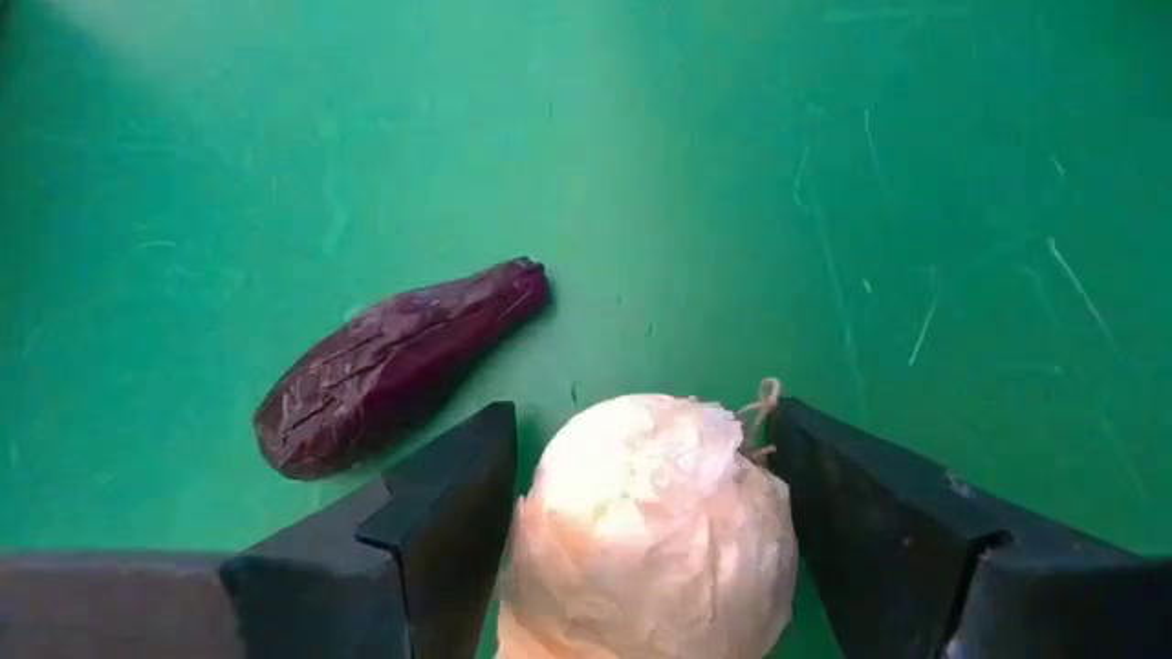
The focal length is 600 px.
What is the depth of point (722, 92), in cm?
12.5
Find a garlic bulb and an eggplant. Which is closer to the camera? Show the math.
Garlic bulb: pixel (652, 568), depth ≈ 7.8 cm
Eggplant: pixel (372, 381), depth ≈ 10.0 cm
Depths: 7.8 < 10.0
Answer: garlic bulb
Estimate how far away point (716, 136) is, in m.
0.122
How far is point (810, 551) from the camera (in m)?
0.094
